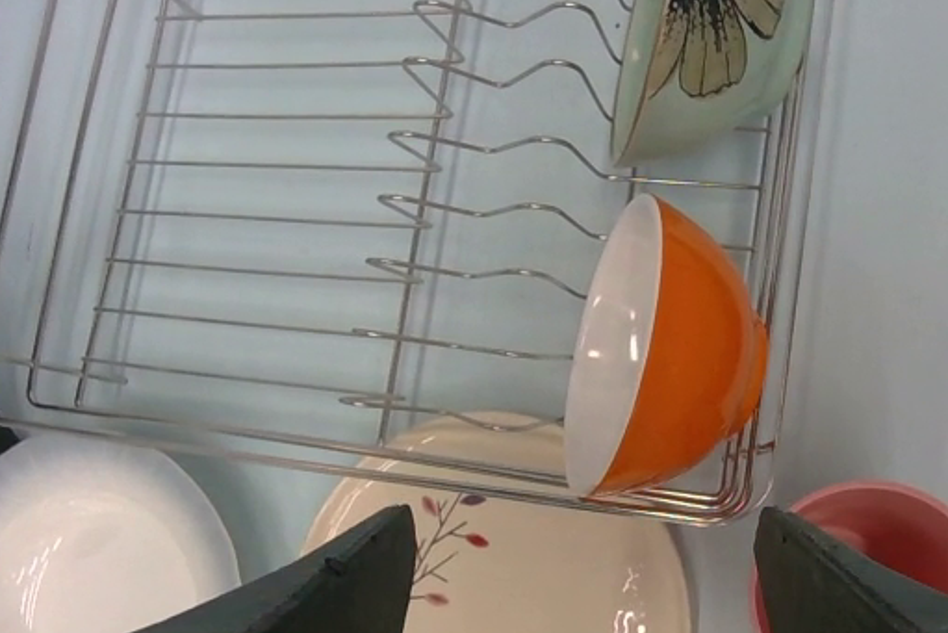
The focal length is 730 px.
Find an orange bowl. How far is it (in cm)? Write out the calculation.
Pixel: (668, 359)
Opposite edges: (642, 485), (699, 229)
Apparent size = √((699 - 642)² + (485 - 229)²) = 262 px
True size ≈ 9.1 cm
Depth = focal length · true size / apparent size = 730 · 9.1 / 262 = 25.4 cm
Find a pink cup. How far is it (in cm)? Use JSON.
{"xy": [891, 522], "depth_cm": 27.7}
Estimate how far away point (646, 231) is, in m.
0.26
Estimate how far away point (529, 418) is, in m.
0.36
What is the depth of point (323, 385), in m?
0.40
